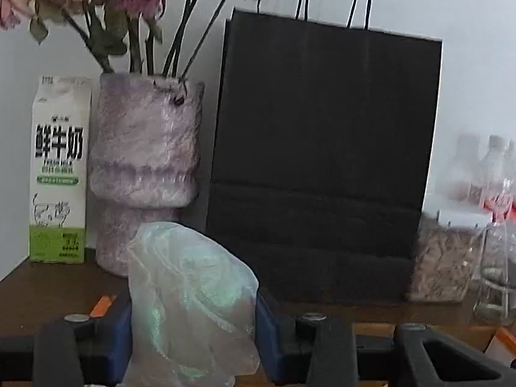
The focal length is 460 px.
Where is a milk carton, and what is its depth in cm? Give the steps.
Position in the image: (58, 168)
Opposite edges: (55, 263), (62, 76)
Size in pixels = √((62 − 55)² + (263 − 76)²) = 187 px
Real size ≈ 23.6 cm
Depth = focal length × real size ÷ size in pixels = 460 × 23.6 ÷ 187 = 58.1 cm
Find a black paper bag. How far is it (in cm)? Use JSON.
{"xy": [322, 168], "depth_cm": 50.2}
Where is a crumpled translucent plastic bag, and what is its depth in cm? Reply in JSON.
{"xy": [189, 320], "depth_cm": 12.9}
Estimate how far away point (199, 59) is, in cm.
57.4
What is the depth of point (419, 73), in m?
0.47
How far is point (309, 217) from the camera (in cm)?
51.1
